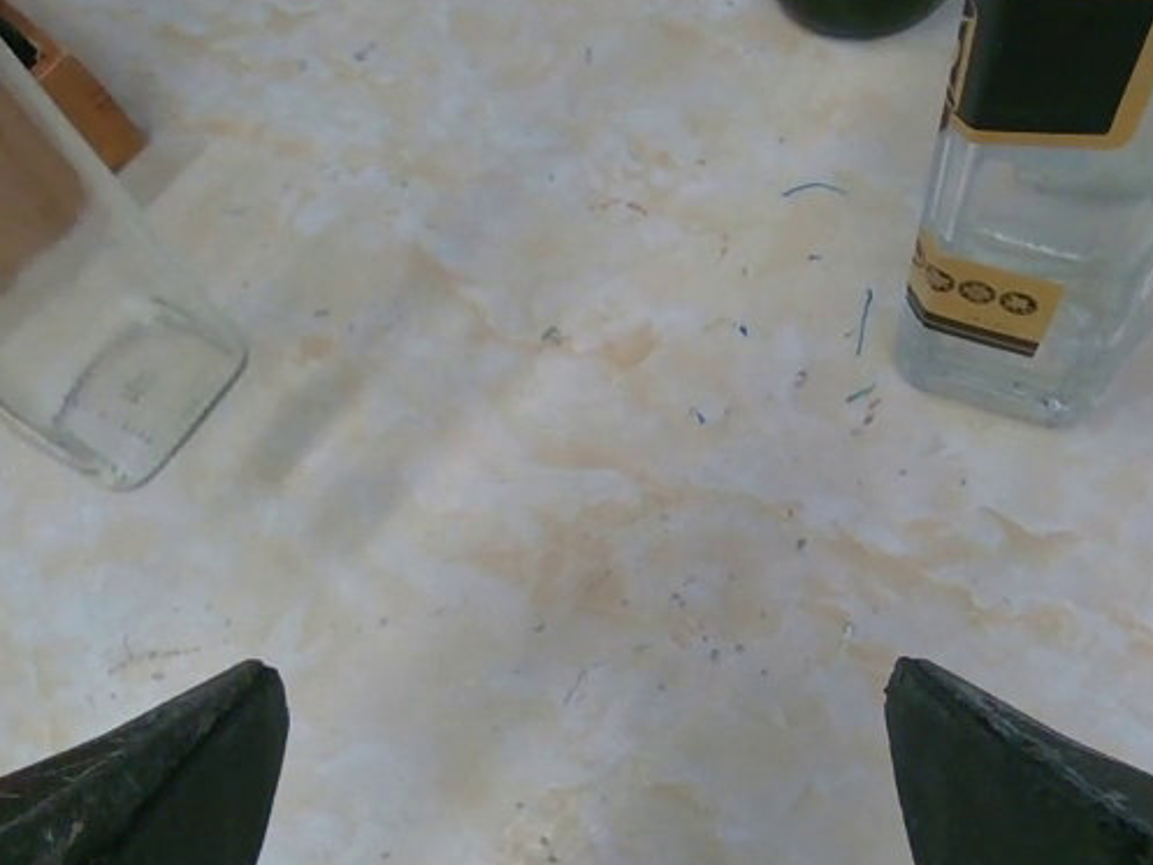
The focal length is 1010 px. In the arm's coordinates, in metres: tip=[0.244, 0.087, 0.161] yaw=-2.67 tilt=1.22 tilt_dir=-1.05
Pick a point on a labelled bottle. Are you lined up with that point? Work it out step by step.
Labelled bottle: pixel (1135, 89)
Going straight down, the gripper lands at: (663, 798)
Gap right in the image ≈ 0.099 m
Gap up in the image ≈ 0.111 m
Image right, in the arm's axes = (cos(yaw), sin(yaw)) = (cos(-2.67), sin(-2.67)) = (-0.891, -0.454)
Image up, in the arm's axes = (-sin(yaw), cos(yaw)) = (0.454, -0.891)
Move = gap right × image right + gap up × image up = 0.099 × (-0.891, -0.454) + 0.111 × (0.454, -0.891) = (-0.038, -0.144) m
New position = tip + move = (0.244, 0.087) + (-0.038, -0.144) = (0.206, -0.057) m
Length of the move = √((-0.038)² + (-0.144)²) = 0.149 m
Lined up (within 0.02 m)? 0.149 ≥ 0.02, so no
